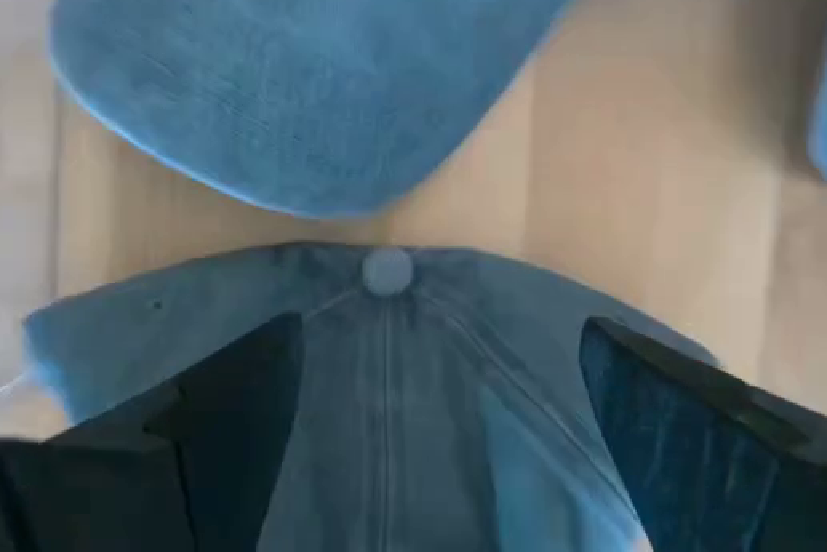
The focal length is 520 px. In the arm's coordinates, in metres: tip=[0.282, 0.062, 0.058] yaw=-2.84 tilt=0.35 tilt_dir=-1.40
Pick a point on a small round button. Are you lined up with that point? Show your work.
Small round button: pixel (387, 266)
Spot straight below the gripper: (418, 321)
Gap right in the picture ≈ -0.010 m
Gap up in the picture ≈ 0.018 m
Picture right, in the arm's axes = (cos(yaw), sin(yaw)) = (cos(-2.84), sin(-2.84)) = (-0.955, -0.297)
Picture up, in the arm's axes = (-sin(yaw), cos(yaw)) = (0.297, -0.955)
Move = gap right × picture right + gap up × picture up = -0.010 × (-0.955, -0.297) + 0.018 × (0.297, -0.955) = (0.015, -0.014) m
Target = tip + move = (0.282, 0.062) + (0.015, -0.014) = (0.297, 0.048) m
Distance to move = √(0.015² + (-0.014)²) = 0.021 m
Lined up (within 0.02 m)? 0.021 ≥ 0.02, so no
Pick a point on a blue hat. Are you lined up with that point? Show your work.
Blue hat: pixel (303, 87)
Spot straight below the gripper: (418, 321)
Gap right in the picture ≈ -0.036 m
Gap up in the picture ≈ 0.072 m
Picture right, in the arm's axes = (cos(yaw), sin(yaw)) = (cos(-2.84), sin(-2.84)) = (-0.955, -0.297)
Picture up, in the arm's axes = (-sin(yaw), cos(yaw)) = (0.297, -0.955)
Move = gap right × picture right + gap up × picture up = -0.036 × (-0.955, -0.297) + 0.072 × (0.297, -0.955) = (0.056, -0.058) m
Target = tip + move = (0.282, 0.062) + (0.056, -0.058) = (0.338, 0.004) m
Distance to move = √(0.056² + (-0.058)²) = 0.081 m
Lined up (within 0.02 m)? 0.081 ≥ 0.02, so no
